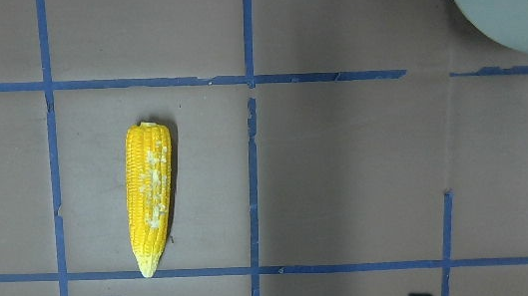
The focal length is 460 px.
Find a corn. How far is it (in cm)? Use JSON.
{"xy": [148, 144], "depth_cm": 50.6}
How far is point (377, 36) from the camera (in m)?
0.535
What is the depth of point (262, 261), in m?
0.572
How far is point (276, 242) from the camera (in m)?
0.569
